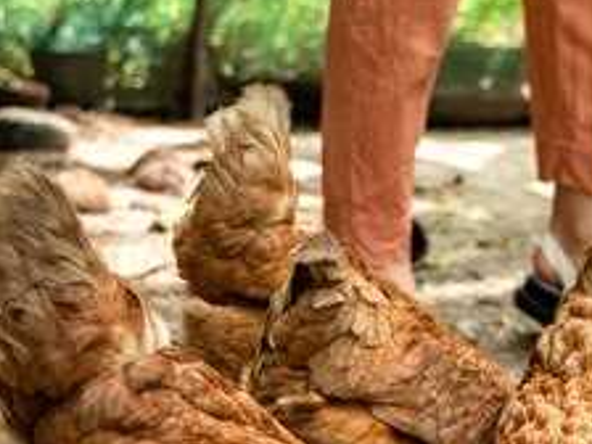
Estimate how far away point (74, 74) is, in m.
6.938
